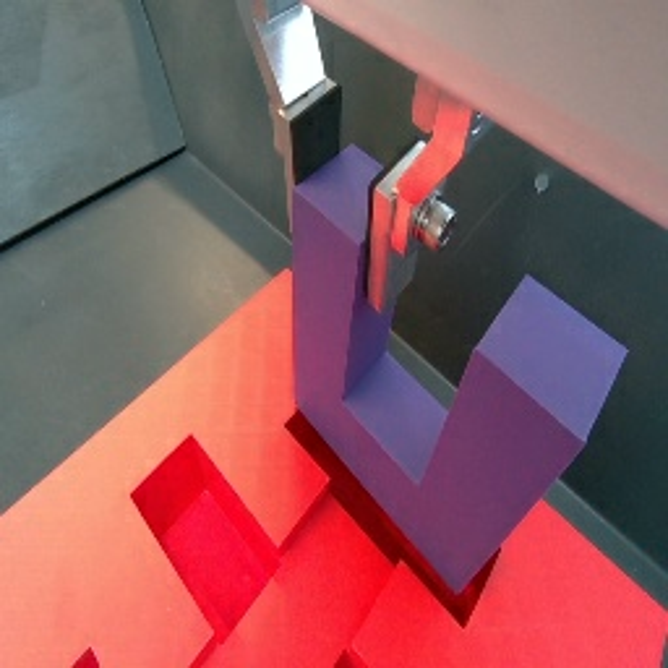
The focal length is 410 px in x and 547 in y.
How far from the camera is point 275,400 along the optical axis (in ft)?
0.701

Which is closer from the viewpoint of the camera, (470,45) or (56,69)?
(470,45)

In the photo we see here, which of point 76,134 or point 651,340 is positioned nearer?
point 651,340

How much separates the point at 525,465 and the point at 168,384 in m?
0.172

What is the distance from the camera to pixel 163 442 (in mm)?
197

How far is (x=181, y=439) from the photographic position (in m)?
0.198

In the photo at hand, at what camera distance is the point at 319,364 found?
17.8 centimetres

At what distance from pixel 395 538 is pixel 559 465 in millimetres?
108

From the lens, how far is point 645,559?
23.7 centimetres

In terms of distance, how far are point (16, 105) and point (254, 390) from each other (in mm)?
307

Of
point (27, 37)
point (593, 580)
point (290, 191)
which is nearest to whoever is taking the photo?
point (290, 191)

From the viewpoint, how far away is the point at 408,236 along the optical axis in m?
0.115

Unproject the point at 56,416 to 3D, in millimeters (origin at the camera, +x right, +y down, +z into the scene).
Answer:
(-173, 40, 258)

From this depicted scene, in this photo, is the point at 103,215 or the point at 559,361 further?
the point at 103,215

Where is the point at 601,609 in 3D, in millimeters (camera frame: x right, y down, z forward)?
(115, 87, 170)

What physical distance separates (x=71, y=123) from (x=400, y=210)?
0.374 meters

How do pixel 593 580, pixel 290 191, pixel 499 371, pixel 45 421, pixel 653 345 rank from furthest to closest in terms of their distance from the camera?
pixel 45 421, pixel 653 345, pixel 593 580, pixel 290 191, pixel 499 371

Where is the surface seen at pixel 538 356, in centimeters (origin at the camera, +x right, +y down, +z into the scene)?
(5.6, 0.5, 10.7)

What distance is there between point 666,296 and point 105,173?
0.426m

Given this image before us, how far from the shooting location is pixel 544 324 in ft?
0.369

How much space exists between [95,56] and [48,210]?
0.401 ft

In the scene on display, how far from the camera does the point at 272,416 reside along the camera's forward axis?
20.9cm

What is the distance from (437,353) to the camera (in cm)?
29.5
